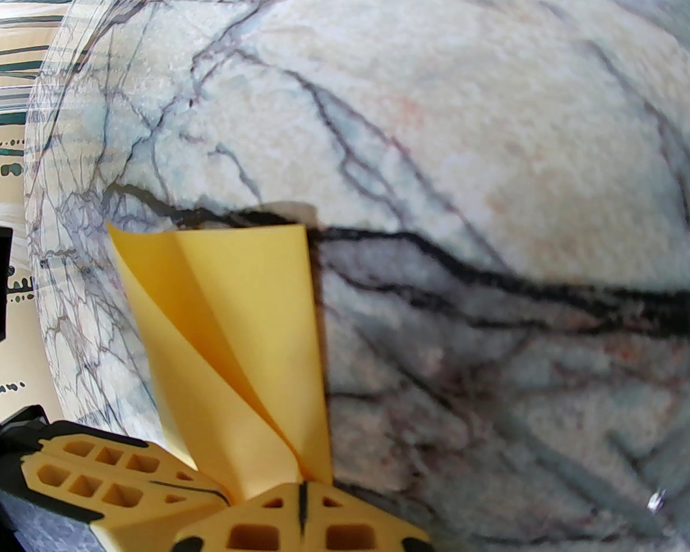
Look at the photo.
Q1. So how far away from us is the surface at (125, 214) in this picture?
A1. Approximately 14 cm.

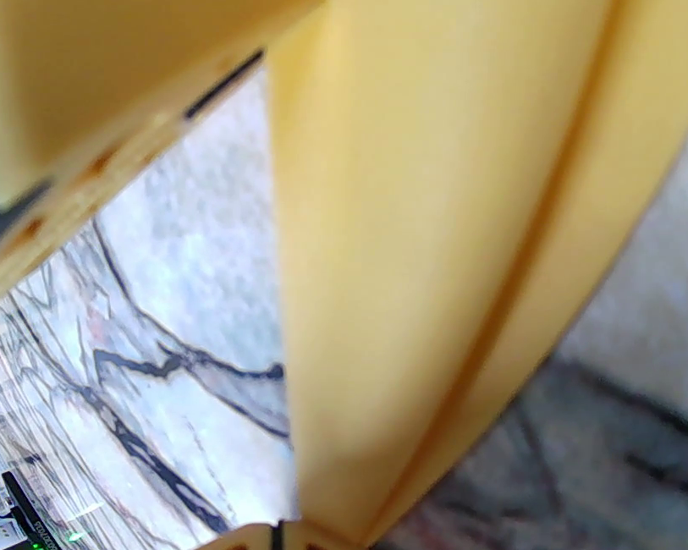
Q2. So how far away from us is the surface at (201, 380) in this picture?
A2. Approximately 10 cm.

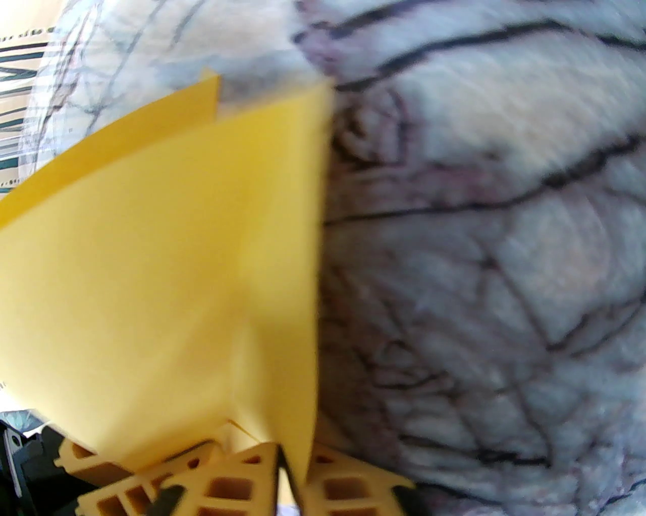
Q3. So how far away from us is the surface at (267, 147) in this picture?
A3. Approximately 6 cm.

